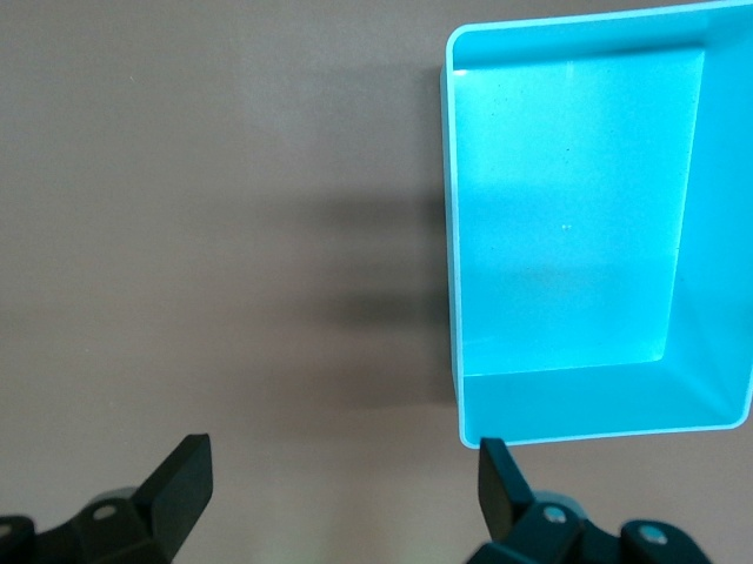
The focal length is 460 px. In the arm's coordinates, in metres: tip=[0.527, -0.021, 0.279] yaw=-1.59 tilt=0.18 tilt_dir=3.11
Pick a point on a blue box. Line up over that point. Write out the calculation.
Blue box: at (600, 128)
Going straight down, the gripper lands at: (364, 260)
Gap right in the image: about 0.208 m
Gap up in the image: about 0.117 m
Image right, in the arm's axes = (cos(yaw), sin(yaw)) = (cos(-1.59), sin(-1.59)) = (-0.019, -1.000)
Image up, in the arm's axes = (-sin(yaw), cos(yaw)) = (1.000, -0.019)
Move = gap right * image right + gap up * image up = 0.208 * (-0.019, -1.000) + 0.117 * (1.000, -0.019) = (0.113, -0.210) m
New position = tip + move = (0.527, -0.021) + (0.113, -0.210) = (0.640, -0.231) m
Distance to move = sqrt(0.113^2 + (-0.210)^2) = 0.238 m
Lined up already (within 0.02 m)? 0.238 >= 0.02, so no
